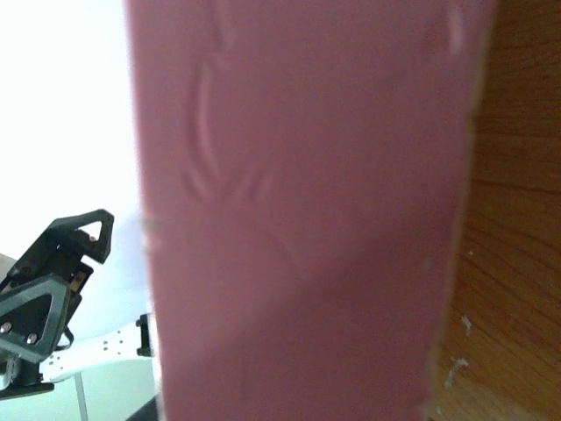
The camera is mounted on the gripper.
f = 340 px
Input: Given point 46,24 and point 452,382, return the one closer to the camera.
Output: Point 452,382 is closer to the camera.
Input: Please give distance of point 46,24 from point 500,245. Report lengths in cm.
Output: Straight line: 82.9 cm.
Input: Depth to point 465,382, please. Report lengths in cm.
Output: Somewhere near 13.2 cm.
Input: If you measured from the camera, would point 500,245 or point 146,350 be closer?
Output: That's point 500,245.
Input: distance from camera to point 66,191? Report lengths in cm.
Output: About 74.4 cm from the camera.
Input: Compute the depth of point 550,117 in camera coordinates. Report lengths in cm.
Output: Roughly 9.5 cm from the viewpoint.
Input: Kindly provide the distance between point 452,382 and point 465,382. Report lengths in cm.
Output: Approximately 0.6 cm.
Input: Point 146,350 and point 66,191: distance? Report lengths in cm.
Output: Straight line: 41.2 cm.
